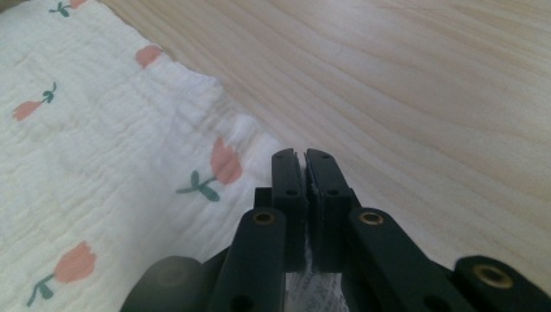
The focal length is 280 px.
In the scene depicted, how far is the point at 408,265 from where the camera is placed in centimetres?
5.2

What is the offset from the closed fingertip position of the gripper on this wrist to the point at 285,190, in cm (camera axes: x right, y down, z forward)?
(-0.6, 0.3, -3.7)

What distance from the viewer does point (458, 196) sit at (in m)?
0.102

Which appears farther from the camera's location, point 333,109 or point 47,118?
point 47,118

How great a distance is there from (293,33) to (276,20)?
0.016m

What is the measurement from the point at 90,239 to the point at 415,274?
0.098m

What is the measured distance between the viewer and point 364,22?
15.0 cm

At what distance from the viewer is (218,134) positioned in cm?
11.6

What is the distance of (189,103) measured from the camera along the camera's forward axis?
140mm

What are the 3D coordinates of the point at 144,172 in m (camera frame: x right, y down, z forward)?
(-0.059, 0.008, 0.128)

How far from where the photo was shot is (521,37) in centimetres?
13.0

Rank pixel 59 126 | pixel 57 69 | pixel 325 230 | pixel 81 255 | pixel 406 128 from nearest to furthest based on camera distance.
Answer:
pixel 325 230, pixel 81 255, pixel 406 128, pixel 59 126, pixel 57 69

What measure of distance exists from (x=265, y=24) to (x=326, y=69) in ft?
0.164

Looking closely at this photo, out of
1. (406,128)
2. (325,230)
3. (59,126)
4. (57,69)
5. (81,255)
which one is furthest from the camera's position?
(57,69)

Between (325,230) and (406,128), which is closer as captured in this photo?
(325,230)

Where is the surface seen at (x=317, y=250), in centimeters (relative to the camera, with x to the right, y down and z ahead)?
(1.1, 2.5, 7.5)

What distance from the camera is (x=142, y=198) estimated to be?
0.122 m

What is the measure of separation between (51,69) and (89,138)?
0.069 metres

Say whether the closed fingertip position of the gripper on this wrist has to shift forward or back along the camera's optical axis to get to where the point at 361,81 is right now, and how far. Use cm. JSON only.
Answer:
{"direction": "forward", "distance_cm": 2.0}

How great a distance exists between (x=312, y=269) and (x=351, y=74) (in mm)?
94

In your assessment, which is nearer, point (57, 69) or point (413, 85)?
point (413, 85)

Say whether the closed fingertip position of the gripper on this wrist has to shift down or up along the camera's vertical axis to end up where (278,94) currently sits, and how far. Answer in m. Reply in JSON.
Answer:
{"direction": "up", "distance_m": 0.036}

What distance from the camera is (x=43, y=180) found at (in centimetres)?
13.5

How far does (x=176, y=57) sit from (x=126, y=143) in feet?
0.187

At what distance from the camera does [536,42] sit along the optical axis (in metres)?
0.128

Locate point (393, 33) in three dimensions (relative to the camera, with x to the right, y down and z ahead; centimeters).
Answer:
(6.0, -6.2, 14.3)

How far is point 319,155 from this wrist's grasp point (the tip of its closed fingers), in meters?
0.021
